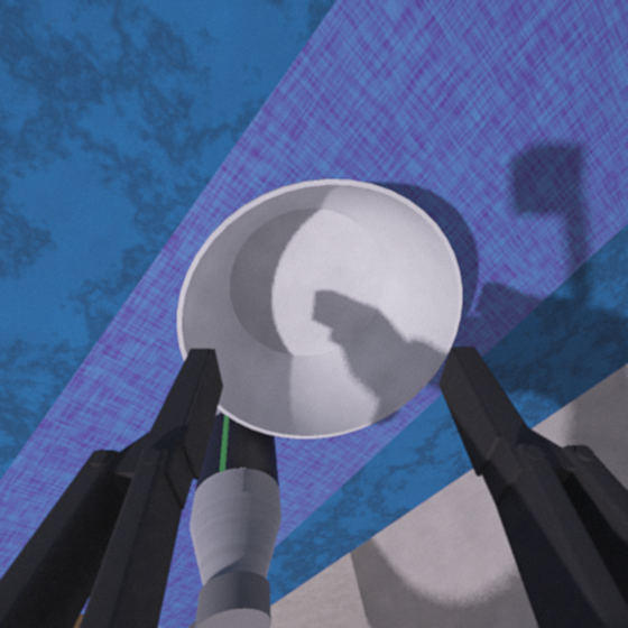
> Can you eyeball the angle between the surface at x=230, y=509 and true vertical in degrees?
19
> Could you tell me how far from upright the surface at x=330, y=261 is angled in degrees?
90
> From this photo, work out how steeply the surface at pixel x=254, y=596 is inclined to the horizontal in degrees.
90
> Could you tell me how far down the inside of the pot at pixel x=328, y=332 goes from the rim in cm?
6.0
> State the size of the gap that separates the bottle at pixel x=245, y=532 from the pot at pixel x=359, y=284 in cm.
0.5
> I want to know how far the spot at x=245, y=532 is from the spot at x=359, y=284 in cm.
15.7
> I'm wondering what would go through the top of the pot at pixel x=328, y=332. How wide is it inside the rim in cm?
14.4
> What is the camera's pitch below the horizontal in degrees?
62
